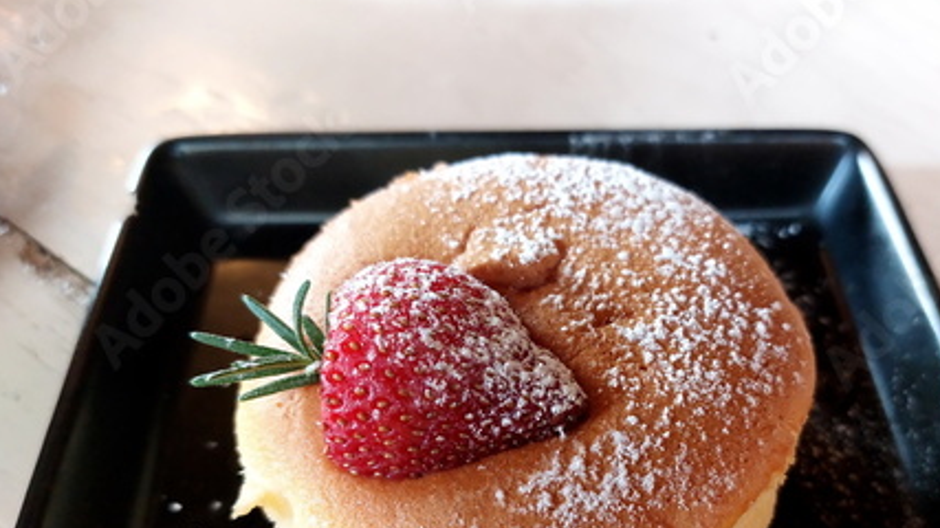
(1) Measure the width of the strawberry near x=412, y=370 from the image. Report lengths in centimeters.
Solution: about 3.2 cm
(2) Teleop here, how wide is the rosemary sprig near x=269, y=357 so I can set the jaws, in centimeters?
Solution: about 1.6 cm
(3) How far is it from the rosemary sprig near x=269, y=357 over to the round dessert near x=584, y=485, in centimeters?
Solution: about 5.3 cm
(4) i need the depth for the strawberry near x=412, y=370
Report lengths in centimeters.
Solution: about 17.9 cm
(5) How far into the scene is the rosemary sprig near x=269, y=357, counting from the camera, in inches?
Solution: about 7.5 in
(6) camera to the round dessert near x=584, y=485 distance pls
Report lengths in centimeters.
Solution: about 18.9 cm
